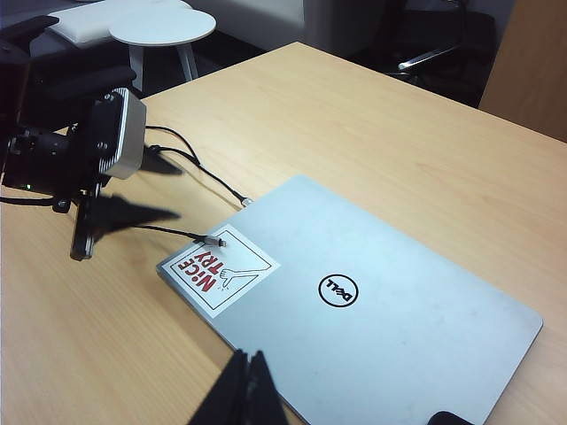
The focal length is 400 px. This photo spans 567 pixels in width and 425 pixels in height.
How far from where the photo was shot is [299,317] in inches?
15.15

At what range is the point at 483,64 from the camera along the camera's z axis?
1.86 metres

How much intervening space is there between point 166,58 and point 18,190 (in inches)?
78.30

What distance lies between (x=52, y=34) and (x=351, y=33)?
5.371 ft

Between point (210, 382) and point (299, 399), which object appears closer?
point (299, 399)

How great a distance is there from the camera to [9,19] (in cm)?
226.3

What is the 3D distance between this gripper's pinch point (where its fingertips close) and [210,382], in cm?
29.4

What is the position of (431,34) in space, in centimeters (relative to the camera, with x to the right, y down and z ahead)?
(67.7, -84.2, 192.4)

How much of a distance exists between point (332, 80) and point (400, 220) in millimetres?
408

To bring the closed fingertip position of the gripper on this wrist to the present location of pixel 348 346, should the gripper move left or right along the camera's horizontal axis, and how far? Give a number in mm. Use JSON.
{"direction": "right", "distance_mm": 63}

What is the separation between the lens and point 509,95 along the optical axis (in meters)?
1.79

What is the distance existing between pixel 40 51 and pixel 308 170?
2089mm

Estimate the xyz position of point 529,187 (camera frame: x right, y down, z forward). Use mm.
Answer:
(335, -33, 563)

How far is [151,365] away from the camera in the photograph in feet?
1.21

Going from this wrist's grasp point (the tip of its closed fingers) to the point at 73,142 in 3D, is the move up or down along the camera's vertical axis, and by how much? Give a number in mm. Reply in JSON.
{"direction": "up", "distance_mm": 100}

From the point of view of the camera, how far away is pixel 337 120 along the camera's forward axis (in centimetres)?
69.2

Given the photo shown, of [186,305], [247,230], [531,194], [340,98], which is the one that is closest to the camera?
[186,305]

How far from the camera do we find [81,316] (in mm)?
407

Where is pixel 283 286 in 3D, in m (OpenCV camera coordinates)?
(-0.005, 0.077, 0.411)

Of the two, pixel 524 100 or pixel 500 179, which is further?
pixel 524 100

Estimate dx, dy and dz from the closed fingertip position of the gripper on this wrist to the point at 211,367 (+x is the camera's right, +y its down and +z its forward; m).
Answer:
(-0.062, 0.105, 0.273)

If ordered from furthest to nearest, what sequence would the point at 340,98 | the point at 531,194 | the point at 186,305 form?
the point at 340,98 > the point at 531,194 > the point at 186,305

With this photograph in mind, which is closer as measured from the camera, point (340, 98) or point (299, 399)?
point (299, 399)

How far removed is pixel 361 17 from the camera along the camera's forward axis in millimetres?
2191

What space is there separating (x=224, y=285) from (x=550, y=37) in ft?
5.79

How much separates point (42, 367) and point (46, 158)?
19.0 cm

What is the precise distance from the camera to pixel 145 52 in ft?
7.43
